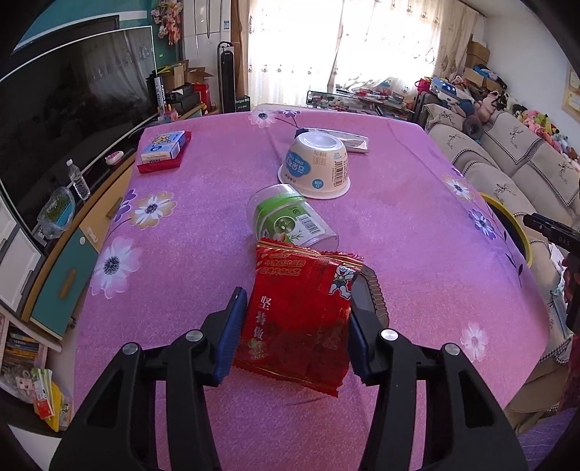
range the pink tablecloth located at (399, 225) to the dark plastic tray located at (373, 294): 12 centimetres
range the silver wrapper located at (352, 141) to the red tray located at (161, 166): 30 centimetres
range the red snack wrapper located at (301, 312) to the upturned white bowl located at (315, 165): 17 centimetres
